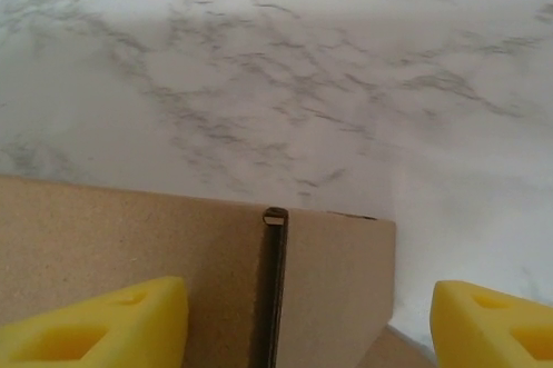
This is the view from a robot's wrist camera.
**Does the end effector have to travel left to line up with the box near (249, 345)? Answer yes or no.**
Yes.

